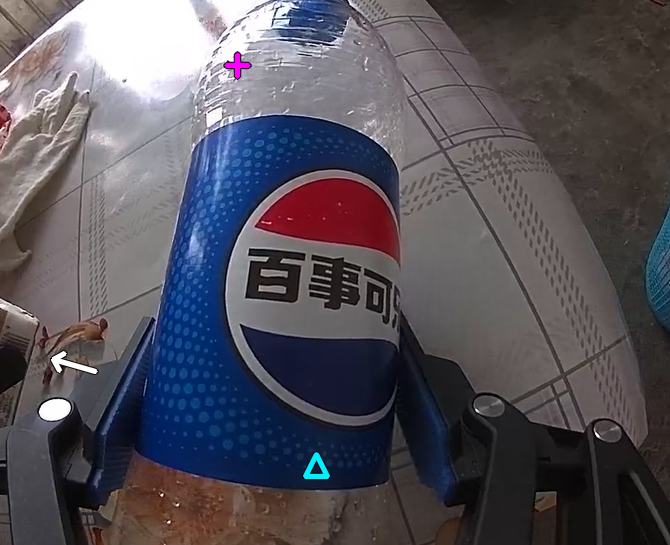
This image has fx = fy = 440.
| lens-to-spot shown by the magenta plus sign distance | 11.1 cm. |
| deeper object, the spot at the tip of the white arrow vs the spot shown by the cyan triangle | The spot at the tip of the white arrow. |
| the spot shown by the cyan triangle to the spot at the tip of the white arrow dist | 18.5 cm. |
